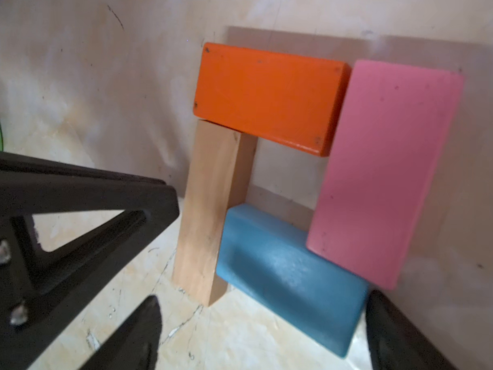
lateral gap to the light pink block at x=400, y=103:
0.039 m right
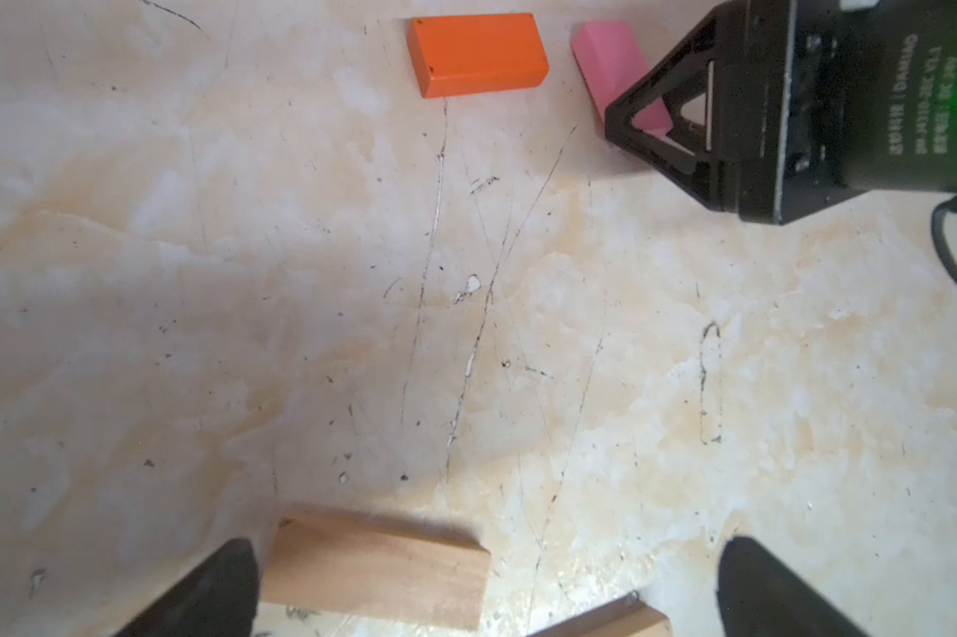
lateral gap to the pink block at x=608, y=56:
0.061 m right
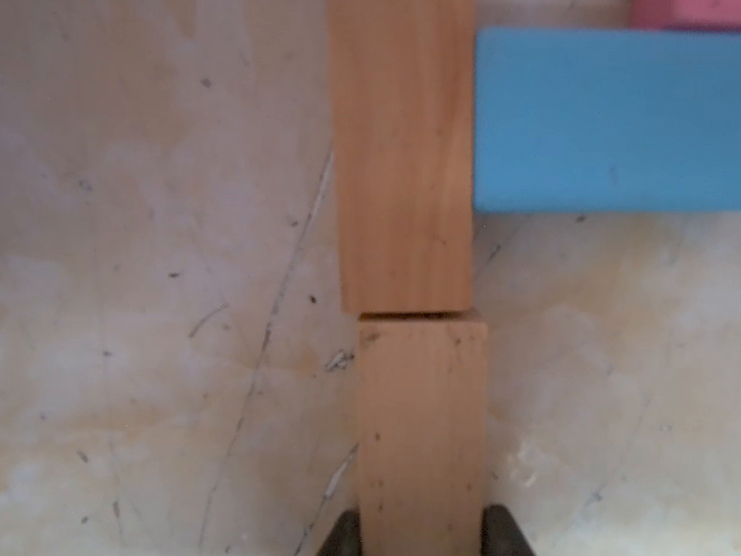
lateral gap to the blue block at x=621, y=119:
0.035 m right
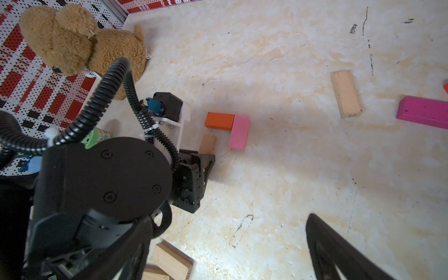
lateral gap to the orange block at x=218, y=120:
0.016 m left
